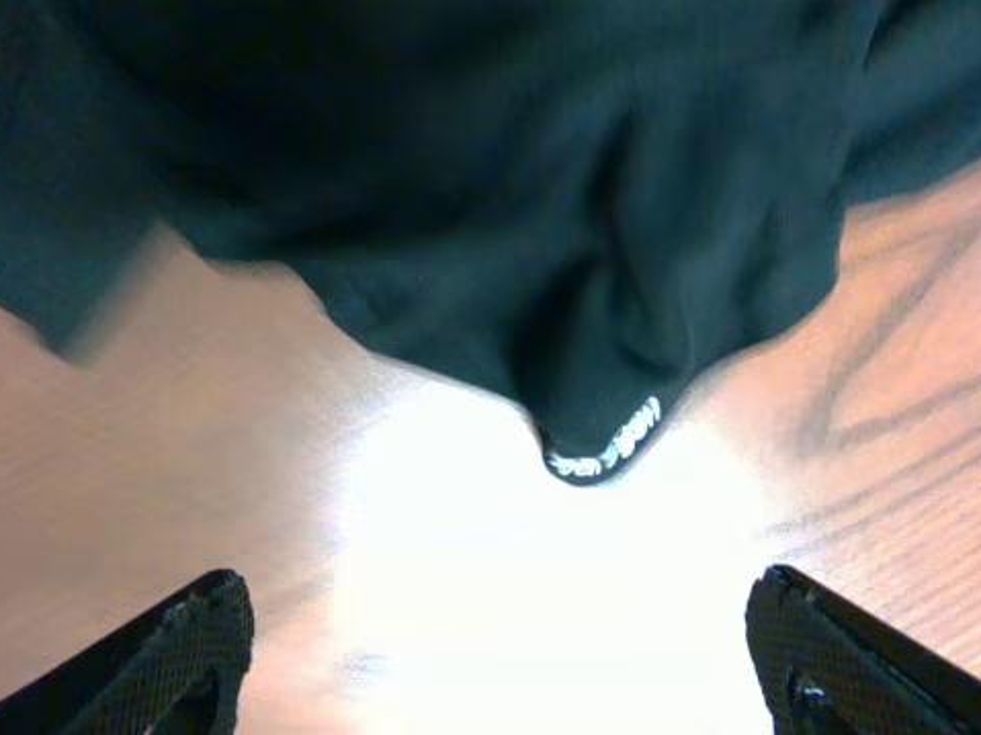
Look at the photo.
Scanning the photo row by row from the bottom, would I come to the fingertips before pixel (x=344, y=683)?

No.

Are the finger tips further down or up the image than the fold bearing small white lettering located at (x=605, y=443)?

Down.

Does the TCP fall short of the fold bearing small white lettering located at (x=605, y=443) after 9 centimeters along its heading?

Yes.

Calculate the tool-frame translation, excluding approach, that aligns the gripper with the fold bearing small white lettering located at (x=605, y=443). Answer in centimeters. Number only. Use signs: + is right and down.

(3.8, 6.1)

